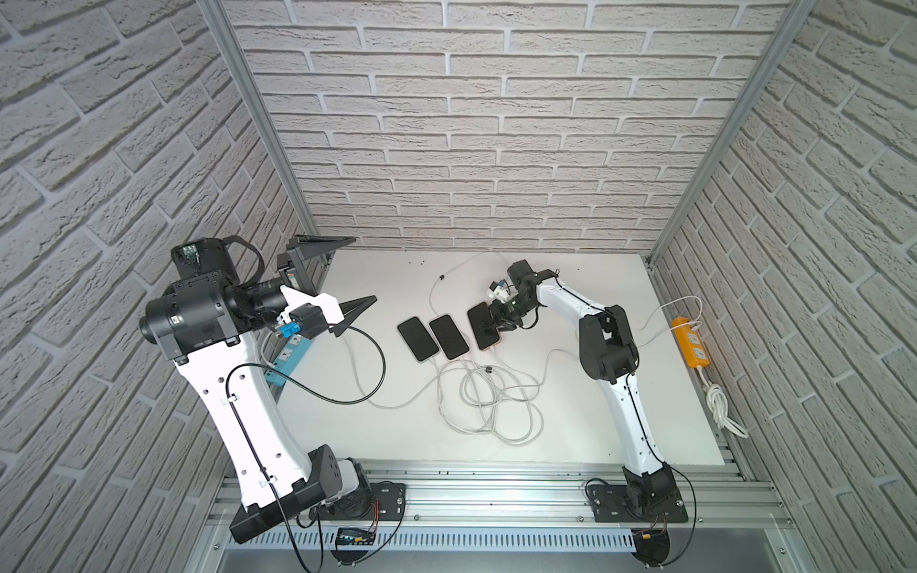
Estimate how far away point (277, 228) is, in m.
0.979
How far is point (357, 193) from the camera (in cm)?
106.6
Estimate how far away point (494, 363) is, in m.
0.969
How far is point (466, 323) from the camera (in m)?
1.048
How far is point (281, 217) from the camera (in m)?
0.997
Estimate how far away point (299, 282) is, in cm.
42.9
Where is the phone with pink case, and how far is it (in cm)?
(446, 332), 101.8 cm
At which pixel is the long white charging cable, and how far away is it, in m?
(505, 404), 0.888 m
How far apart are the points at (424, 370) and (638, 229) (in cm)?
84.6
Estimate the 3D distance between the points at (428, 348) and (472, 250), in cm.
42.2
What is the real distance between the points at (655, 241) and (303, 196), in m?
1.178
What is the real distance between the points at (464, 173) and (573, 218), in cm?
39.4
